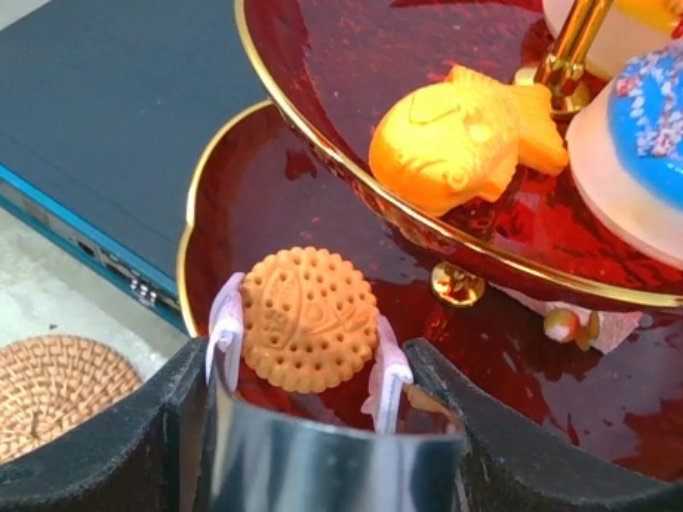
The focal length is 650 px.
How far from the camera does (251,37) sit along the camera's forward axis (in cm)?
15.1

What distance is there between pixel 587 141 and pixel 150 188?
21.3 cm

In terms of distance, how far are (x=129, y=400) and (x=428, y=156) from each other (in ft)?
0.300

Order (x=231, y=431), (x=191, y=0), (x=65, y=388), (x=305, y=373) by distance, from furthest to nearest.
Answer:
(x=191, y=0) → (x=65, y=388) → (x=305, y=373) → (x=231, y=431)

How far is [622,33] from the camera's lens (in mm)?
188

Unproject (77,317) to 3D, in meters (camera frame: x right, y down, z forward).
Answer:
(-0.131, 0.031, 0.313)

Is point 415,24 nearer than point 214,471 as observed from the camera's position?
No

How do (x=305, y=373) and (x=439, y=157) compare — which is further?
(x=305, y=373)

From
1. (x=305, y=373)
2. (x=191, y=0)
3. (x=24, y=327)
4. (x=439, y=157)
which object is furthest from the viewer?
(x=191, y=0)

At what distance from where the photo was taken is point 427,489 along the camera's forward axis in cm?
9.4

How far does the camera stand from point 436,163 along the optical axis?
0.158 metres

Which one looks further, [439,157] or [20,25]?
[20,25]

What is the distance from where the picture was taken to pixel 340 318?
0.668 feet

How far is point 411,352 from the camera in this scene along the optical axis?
13.8 cm

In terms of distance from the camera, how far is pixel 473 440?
88 mm

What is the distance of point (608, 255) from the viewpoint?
0.158m

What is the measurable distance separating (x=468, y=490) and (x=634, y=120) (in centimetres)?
10.5

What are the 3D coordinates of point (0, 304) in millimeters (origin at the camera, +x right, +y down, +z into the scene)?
(-170, 24, 313)

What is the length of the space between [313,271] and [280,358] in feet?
0.099

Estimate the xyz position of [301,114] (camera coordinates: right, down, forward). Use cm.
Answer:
(-0.9, -3.2, 14.9)

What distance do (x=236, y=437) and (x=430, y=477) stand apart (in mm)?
30

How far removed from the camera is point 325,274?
8.23 inches

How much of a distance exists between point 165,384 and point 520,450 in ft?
0.199
